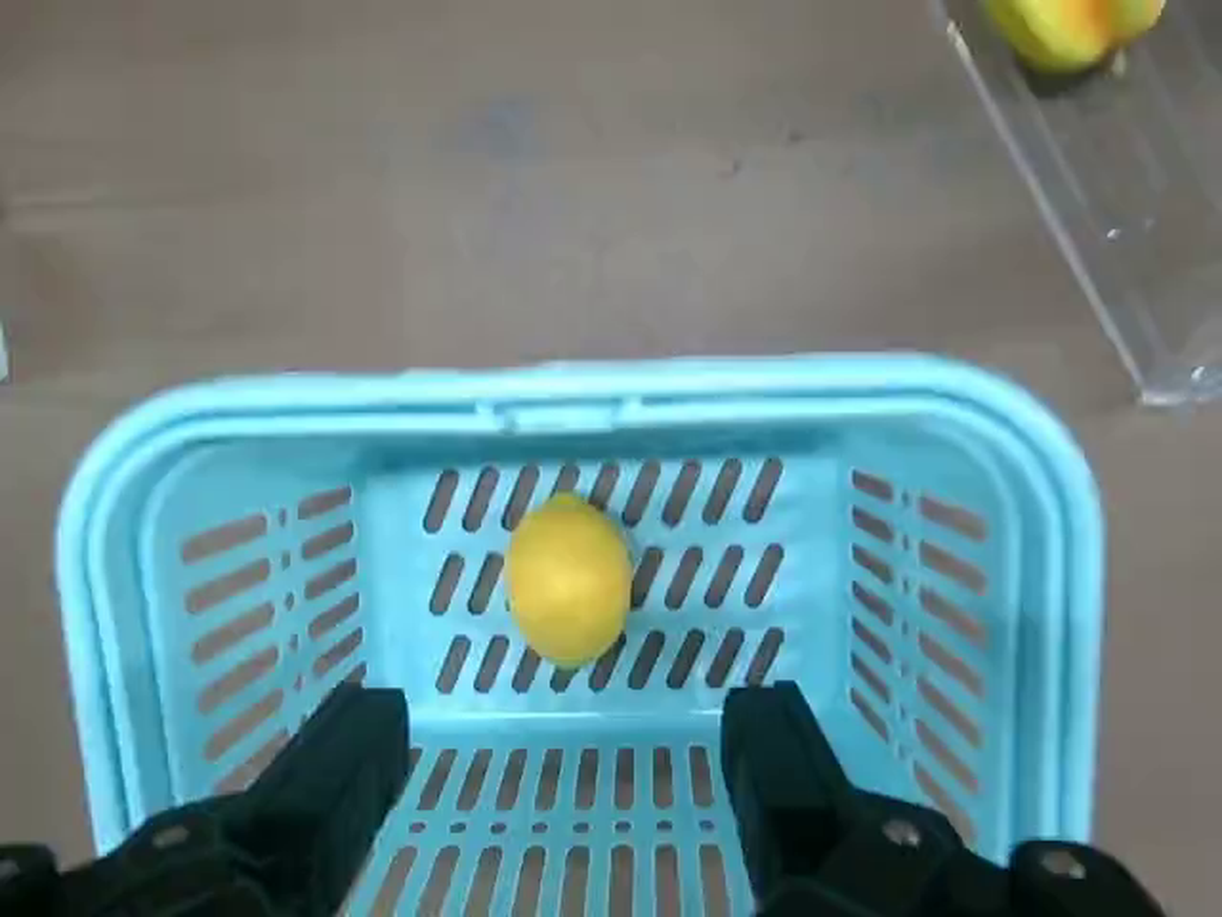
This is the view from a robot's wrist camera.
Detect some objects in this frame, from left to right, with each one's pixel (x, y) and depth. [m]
yellow fruit: [568, 568], 0.351 m
light blue plastic basket: [913, 543], 0.308 m
clear plastic tray: [1123, 169], 0.370 m

